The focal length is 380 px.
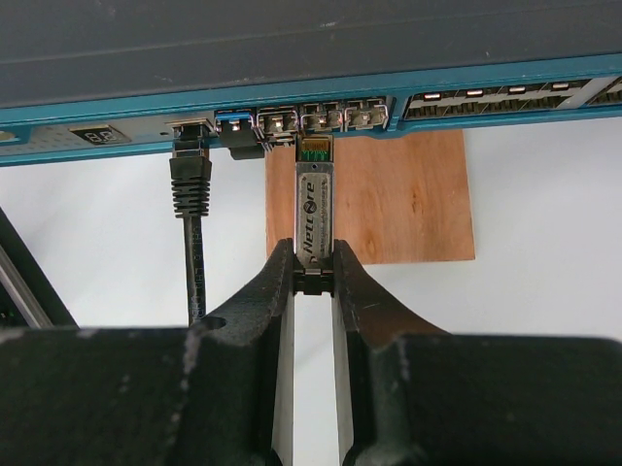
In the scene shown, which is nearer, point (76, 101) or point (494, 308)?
point (76, 101)

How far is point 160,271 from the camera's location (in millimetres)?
461

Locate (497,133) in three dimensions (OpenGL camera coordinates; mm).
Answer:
(209, 117, -433)

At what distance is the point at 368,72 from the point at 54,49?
3.91 inches

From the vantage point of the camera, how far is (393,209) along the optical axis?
1.426 feet

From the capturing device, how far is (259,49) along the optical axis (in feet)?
0.372

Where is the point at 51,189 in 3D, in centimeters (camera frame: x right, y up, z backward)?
(-34.8, 6.0, -49.7)

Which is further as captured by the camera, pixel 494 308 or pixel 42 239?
pixel 42 239

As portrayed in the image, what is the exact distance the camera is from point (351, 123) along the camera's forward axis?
126mm

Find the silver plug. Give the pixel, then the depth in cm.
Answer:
(315, 198), 13.8 cm

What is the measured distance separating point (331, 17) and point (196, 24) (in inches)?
1.63

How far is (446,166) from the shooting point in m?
0.436

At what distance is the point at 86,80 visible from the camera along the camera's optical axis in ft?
0.383

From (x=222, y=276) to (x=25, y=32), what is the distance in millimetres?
348

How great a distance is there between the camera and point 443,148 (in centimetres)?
44.0

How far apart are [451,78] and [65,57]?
0.119m

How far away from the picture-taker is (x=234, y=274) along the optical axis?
449 mm

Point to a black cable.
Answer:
(190, 184)

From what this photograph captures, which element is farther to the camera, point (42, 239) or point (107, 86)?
point (42, 239)
